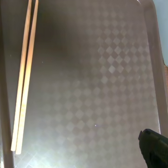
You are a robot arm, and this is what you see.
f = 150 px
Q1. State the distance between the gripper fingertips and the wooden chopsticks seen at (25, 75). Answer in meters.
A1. Estimated at 0.155 meters.

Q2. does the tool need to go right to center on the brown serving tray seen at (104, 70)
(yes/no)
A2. Yes.

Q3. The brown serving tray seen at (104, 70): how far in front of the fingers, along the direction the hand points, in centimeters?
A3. It's 18.4 centimeters.

